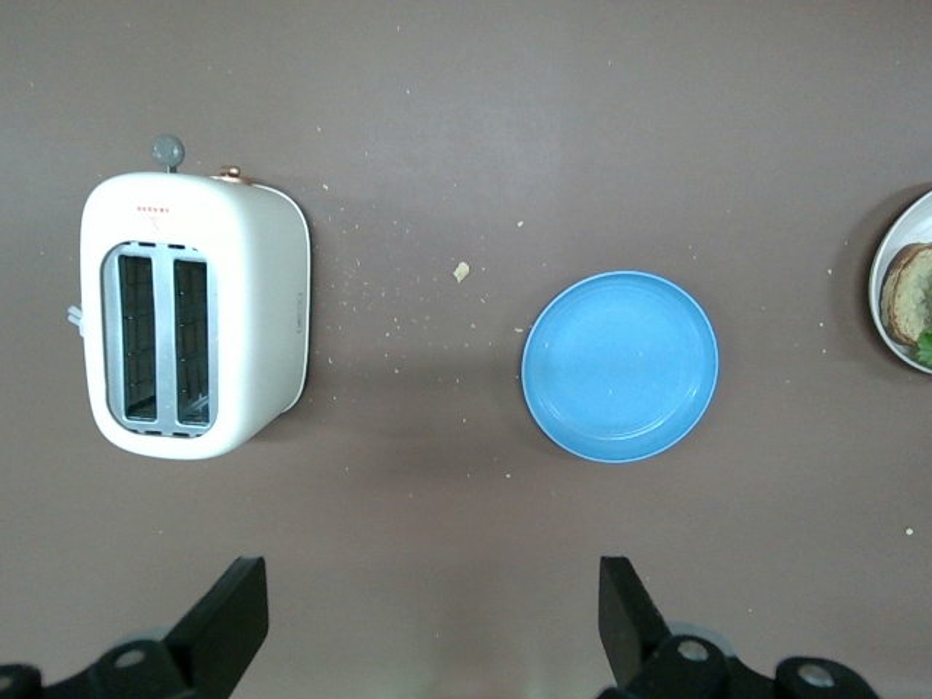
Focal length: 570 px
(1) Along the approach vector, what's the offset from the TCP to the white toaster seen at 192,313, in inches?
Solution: Around 11.4in
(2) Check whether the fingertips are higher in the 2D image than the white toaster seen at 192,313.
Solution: No
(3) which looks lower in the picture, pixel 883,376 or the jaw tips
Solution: The jaw tips
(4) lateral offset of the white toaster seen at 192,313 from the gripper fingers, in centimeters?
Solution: Left 21.2cm
